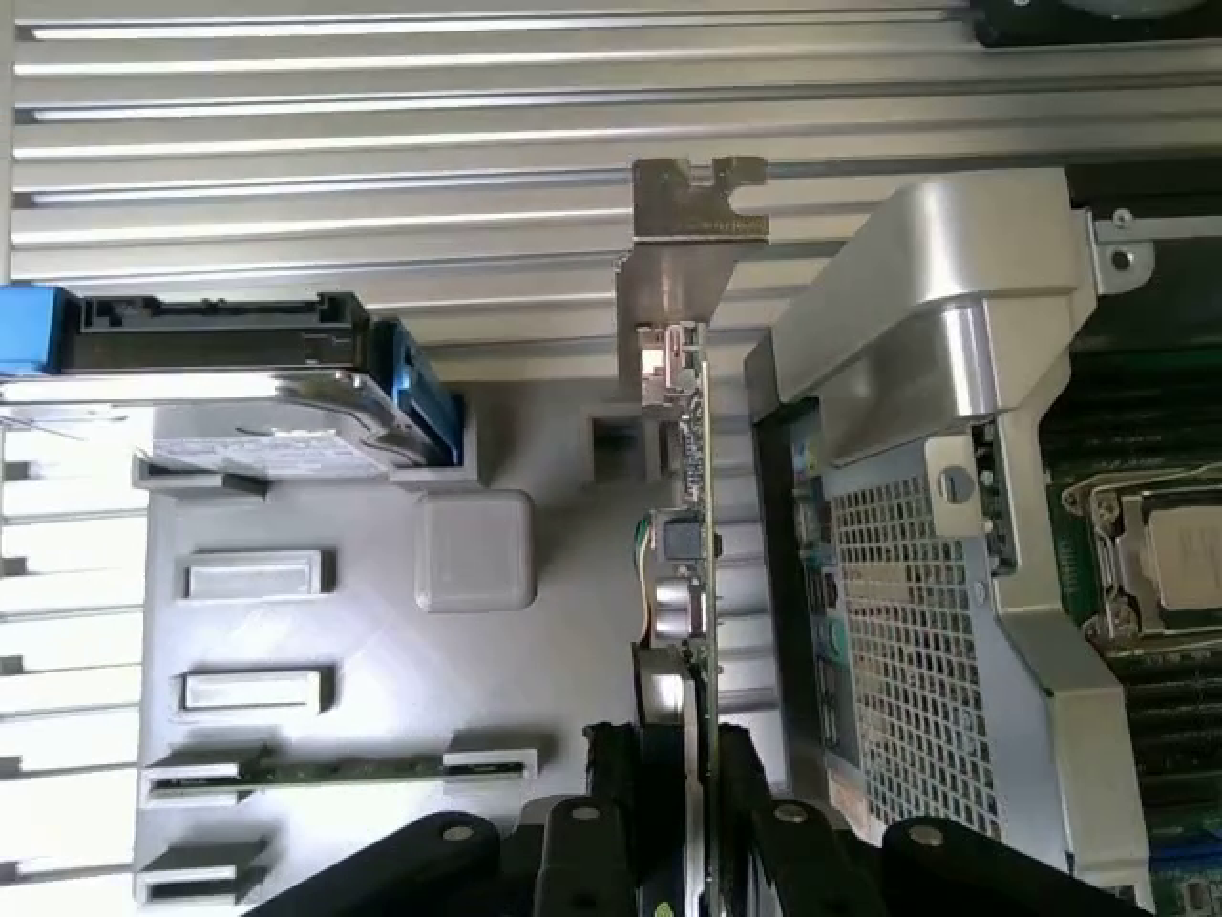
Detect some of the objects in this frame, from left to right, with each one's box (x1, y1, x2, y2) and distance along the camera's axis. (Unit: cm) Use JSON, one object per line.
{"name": "hard drive", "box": [0, 287, 464, 480], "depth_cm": 18.0}
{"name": "metal computer chassis", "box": [747, 170, 1203, 902], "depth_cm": 18.4}
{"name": "silver CPU socket", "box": [1073, 466, 1222, 642], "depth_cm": 31.4}

